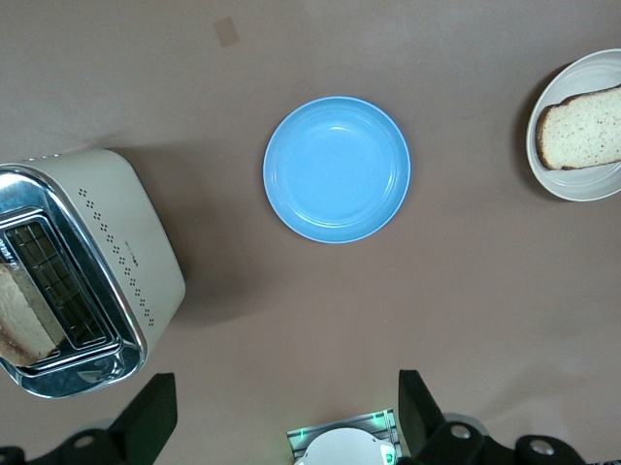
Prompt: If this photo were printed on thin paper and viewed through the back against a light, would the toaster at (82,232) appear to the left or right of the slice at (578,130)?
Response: right

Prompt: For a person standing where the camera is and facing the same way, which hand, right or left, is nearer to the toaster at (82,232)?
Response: left

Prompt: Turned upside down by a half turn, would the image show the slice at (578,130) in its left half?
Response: yes

